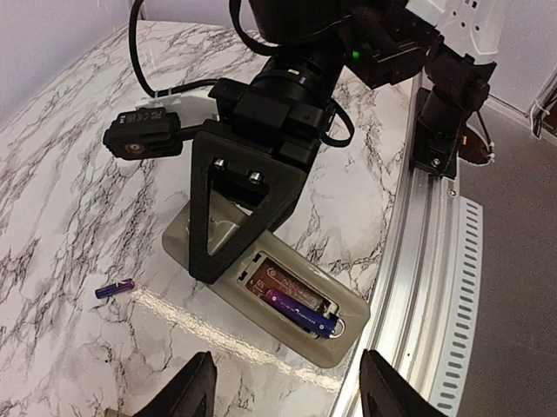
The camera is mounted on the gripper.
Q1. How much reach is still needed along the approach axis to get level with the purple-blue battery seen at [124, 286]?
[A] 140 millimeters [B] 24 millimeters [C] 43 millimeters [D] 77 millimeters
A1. [A]

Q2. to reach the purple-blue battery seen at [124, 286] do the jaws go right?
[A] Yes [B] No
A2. [B]

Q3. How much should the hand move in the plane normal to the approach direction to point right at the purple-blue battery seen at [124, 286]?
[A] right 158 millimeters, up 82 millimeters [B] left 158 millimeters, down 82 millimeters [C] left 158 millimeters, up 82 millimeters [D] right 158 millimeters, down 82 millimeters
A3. [B]

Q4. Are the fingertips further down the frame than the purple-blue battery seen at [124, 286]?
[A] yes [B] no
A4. [A]

